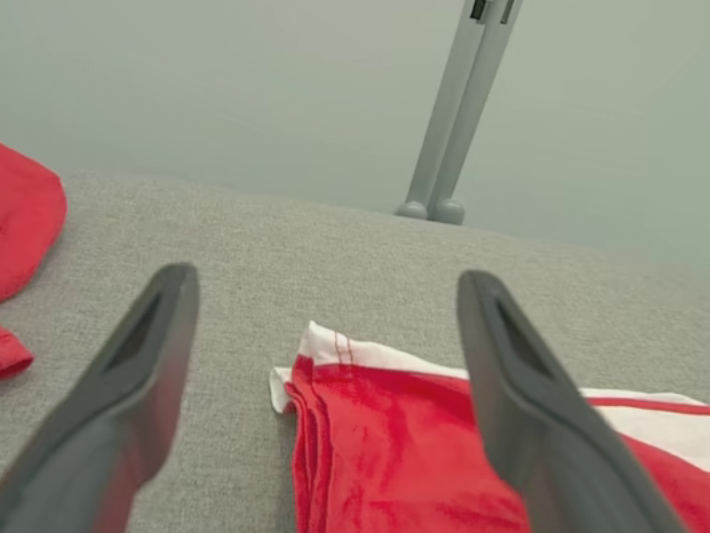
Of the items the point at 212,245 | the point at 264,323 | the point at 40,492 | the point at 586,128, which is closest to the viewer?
the point at 40,492

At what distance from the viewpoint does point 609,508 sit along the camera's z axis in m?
0.067

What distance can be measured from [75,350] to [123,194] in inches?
6.21

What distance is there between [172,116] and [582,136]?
48.4 centimetres

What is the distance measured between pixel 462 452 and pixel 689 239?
2.606ft

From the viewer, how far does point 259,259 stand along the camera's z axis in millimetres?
360

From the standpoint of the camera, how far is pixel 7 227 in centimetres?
29.1

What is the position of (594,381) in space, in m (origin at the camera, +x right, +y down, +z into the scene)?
(0.120, 0.057, 0.335)

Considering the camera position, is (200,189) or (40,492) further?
(200,189)

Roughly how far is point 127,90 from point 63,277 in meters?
0.427

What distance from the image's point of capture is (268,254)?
368mm

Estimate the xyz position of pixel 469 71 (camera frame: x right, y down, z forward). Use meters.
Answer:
(0.126, -0.217, 0.725)

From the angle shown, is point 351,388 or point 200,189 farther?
point 200,189

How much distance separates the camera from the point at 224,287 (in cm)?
32.6

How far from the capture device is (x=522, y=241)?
1.591ft

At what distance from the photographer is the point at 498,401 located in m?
0.083

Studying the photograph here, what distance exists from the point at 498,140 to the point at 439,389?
58.6cm

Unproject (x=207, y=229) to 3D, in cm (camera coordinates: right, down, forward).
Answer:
(-8.7, -2.3, 37.9)

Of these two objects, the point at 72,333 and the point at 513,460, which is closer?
the point at 513,460

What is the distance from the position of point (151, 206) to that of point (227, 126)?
1.114ft

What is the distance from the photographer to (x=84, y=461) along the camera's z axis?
0.067 meters

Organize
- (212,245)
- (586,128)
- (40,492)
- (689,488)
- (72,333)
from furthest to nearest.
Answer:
(586,128), (212,245), (72,333), (689,488), (40,492)

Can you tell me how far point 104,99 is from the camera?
67.0 cm
